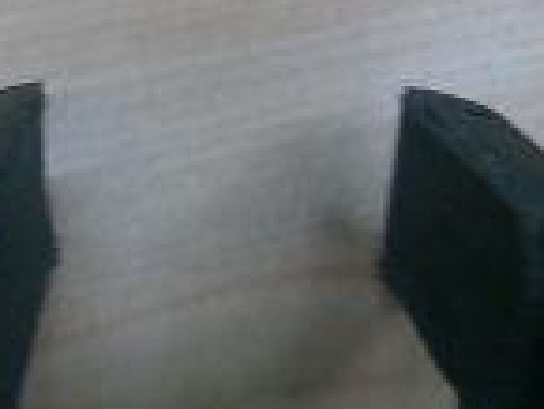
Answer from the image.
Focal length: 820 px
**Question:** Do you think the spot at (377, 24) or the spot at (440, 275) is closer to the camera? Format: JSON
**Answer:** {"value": "spot at (440, 275)"}

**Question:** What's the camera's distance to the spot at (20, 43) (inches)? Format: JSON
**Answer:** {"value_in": 4.5}

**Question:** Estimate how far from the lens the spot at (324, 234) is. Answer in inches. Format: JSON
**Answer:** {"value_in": 4.5}

